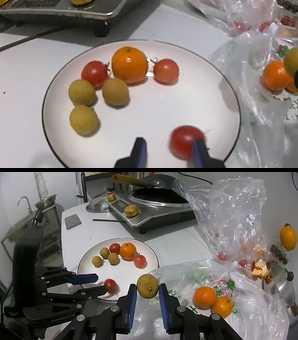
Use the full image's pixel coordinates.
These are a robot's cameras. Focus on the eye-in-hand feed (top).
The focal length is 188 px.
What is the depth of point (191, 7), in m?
0.43
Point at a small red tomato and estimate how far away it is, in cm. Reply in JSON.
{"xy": [186, 145], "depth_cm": 12.8}
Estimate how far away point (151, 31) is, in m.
0.31
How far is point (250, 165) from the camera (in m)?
0.14
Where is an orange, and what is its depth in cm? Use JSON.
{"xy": [129, 64], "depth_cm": 17.9}
